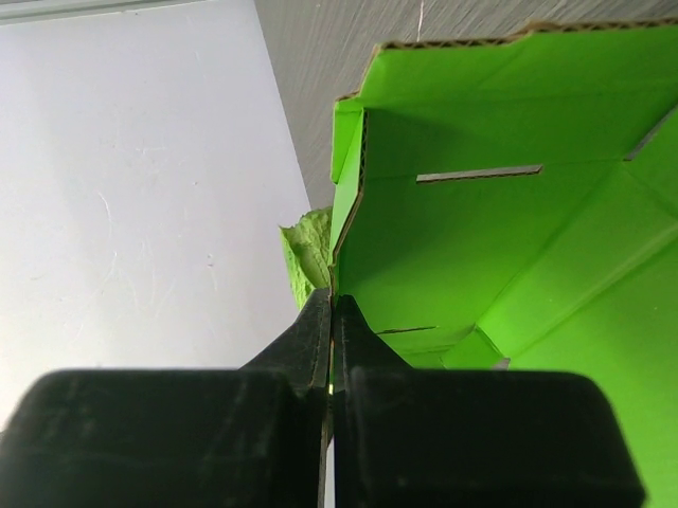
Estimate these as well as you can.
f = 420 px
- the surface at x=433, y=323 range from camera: 19 centimetres.
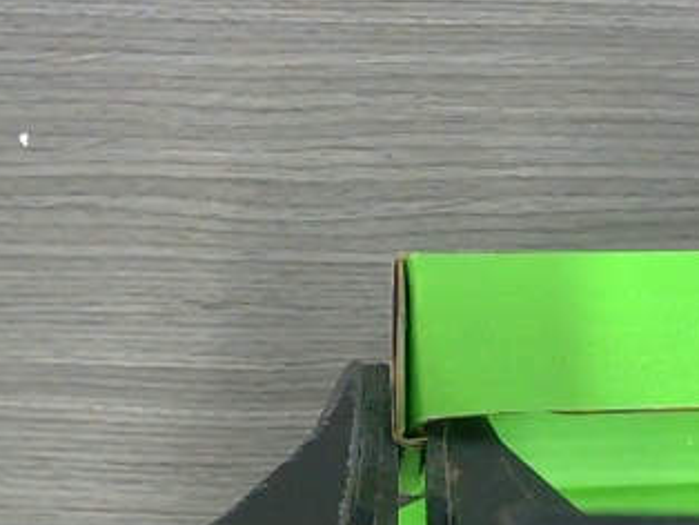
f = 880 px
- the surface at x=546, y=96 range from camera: 21 centimetres.
